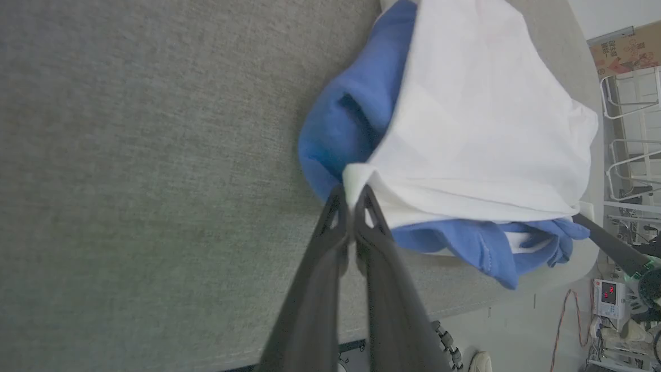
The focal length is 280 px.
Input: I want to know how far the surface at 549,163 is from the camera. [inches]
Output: approx. 9.7 in
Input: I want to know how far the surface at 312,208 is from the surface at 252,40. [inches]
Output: approx. 3.1 in
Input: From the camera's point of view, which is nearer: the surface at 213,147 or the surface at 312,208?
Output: the surface at 213,147
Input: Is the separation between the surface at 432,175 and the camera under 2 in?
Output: no
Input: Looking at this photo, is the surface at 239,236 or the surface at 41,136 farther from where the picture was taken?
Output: the surface at 239,236
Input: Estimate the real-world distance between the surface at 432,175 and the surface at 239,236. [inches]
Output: approx. 4.2 in
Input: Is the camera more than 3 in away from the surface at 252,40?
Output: yes
